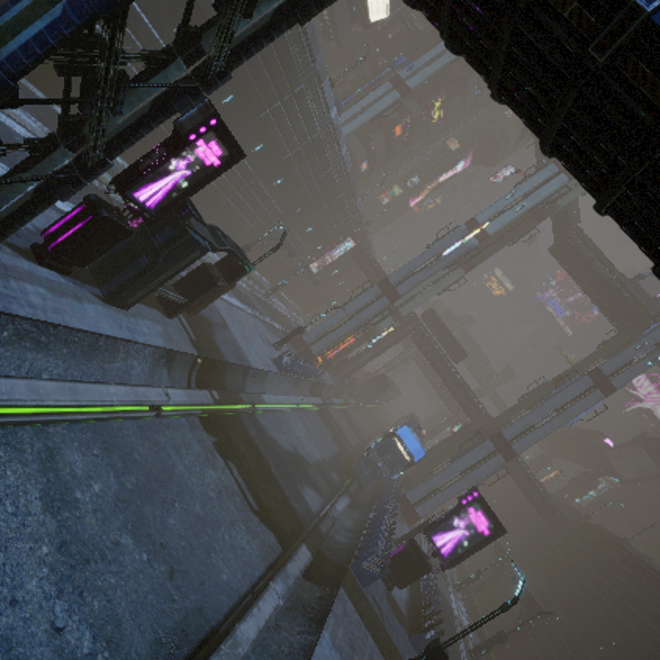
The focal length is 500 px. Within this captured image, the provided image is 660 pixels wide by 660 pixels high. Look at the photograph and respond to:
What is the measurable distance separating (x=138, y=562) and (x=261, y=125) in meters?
29.6

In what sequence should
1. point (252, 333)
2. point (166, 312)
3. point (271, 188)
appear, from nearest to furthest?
point (166, 312) < point (252, 333) < point (271, 188)

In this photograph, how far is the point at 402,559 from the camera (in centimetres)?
2388

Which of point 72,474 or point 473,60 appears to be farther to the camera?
point 72,474

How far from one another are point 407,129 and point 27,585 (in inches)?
2734

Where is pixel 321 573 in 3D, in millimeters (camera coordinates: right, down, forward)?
(-389, 9316, 19730)

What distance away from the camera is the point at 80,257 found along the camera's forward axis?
1333 centimetres

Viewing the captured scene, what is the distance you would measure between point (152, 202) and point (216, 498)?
31.2 ft

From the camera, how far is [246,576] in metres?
15.2

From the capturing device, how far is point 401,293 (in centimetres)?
4304

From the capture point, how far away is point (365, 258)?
207ft

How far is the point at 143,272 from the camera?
588 inches

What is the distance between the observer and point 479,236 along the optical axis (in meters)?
42.6

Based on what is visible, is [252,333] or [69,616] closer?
[69,616]

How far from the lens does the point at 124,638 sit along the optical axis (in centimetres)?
961

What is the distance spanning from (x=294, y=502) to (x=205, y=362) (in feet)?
25.4

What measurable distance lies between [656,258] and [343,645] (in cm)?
1401

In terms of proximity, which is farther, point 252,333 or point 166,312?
point 252,333

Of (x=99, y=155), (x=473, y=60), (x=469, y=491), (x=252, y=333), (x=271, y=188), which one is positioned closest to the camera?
(x=473, y=60)

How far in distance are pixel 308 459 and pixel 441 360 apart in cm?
3295

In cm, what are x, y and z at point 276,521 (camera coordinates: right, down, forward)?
(-215, 740, 1976)

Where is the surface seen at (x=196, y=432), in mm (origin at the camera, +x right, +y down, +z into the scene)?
(-4863, 3650, 18038)

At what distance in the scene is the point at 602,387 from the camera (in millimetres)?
39508
